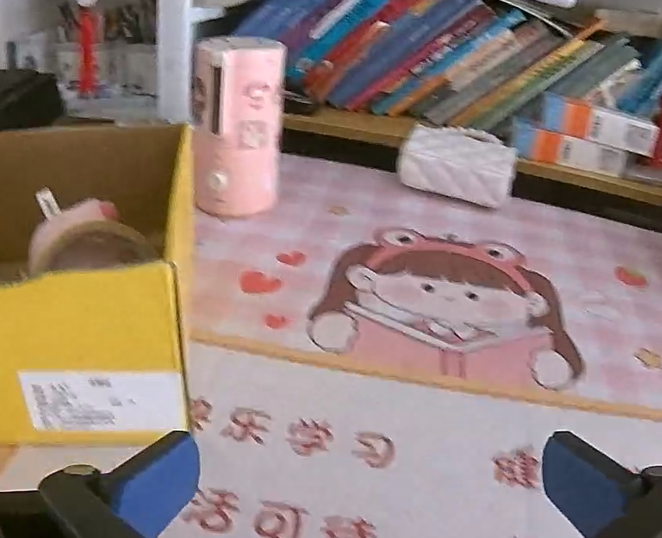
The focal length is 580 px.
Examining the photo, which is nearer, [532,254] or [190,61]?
[532,254]

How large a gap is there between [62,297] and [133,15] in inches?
30.58

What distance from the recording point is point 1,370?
0.861 feet

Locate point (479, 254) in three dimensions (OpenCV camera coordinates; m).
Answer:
(0.137, -0.014, 0.529)

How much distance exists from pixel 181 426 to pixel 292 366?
0.314ft

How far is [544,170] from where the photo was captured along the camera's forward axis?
65.9 centimetres

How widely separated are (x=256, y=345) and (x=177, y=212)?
12.1 cm

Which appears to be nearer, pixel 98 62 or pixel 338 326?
pixel 338 326

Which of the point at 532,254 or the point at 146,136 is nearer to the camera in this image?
the point at 146,136

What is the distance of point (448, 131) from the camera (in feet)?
2.117

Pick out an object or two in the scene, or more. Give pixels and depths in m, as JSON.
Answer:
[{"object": "pink cylindrical container", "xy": [239, 126], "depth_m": 0.505}, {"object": "white quilted pouch", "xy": [456, 165], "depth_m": 0.597}]

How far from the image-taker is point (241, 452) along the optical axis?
311mm

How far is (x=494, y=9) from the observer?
25.58 inches

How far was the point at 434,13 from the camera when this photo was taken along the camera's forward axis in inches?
26.38

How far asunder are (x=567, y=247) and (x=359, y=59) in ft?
1.174

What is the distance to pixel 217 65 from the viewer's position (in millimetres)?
474

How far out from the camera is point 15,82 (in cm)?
74.9

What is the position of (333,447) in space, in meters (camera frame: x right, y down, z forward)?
(0.001, 0.101, 0.320)
